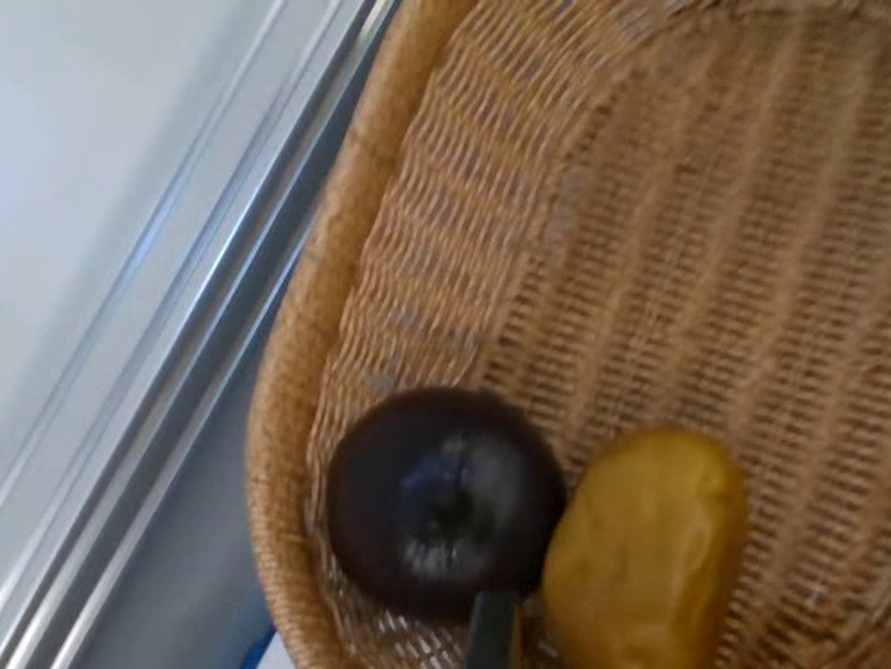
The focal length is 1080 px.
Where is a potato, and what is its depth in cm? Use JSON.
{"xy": [648, 560], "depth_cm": 33.4}
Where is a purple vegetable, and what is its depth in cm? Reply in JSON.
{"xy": [445, 501], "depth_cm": 34.3}
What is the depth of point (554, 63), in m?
0.430
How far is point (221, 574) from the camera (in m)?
0.585
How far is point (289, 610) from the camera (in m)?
0.349
